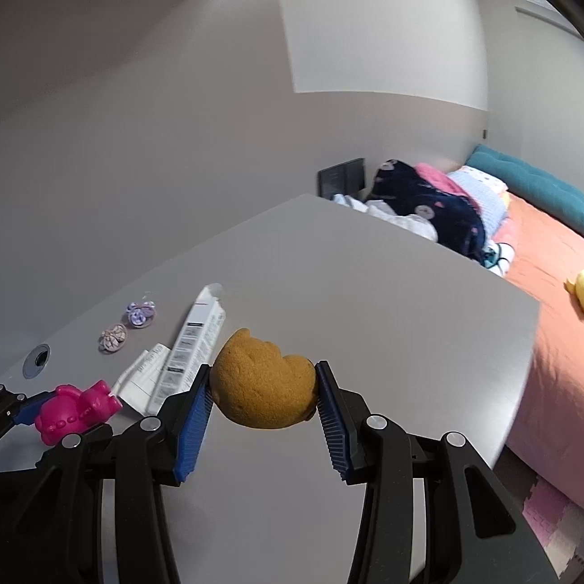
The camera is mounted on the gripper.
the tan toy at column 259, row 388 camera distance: 10 cm
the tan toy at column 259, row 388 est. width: 4 cm
